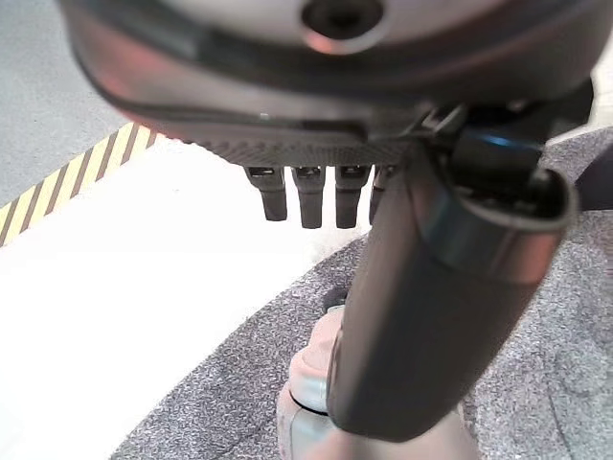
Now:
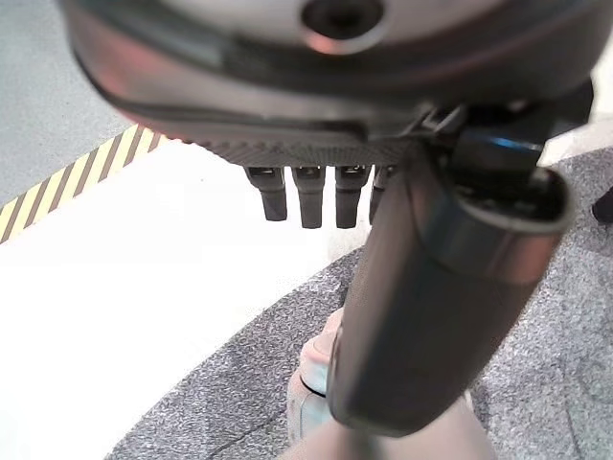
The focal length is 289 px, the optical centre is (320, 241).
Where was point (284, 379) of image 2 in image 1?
[271, 387]
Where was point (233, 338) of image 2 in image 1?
[216, 350]
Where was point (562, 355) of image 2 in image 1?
[541, 342]
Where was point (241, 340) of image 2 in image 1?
[225, 351]
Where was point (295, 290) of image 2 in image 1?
[278, 296]
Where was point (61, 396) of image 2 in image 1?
[42, 420]
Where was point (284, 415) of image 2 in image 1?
[273, 424]
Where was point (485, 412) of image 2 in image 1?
[470, 404]
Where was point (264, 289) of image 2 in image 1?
[246, 297]
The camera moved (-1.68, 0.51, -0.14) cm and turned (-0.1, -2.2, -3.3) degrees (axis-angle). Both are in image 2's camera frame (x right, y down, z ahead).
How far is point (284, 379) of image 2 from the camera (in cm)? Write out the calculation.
In image 1: (271, 387)
Lens distortion: small
Corrected for the turn = (271, 387) rotated by (0.1, 2.2, 3.3) degrees = (274, 383)
Parallax in x = 274 - 284 = -10 px
Pixels from centre = 274 - 320 = -46 px
Depth = (focal length · move right - pixels from centre · move ahead) / parallax = (289 · (-1.68) - (-46) · (-0.14)) / (-10) = (-485.52 - 6.44) / (-10) = -491.96 / (-10) = 49.2 cm
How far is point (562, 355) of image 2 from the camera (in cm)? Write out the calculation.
In image 1: (541, 342)
Lens distortion: small
Corrected for the turn = (541, 342) rotated by (0.1, 2.2, 3.3) degrees = (553, 358)
Parallax in x = 553 - 562 = -9 px, too small to triangulate
Estimated depth ≈ 46.2 cm
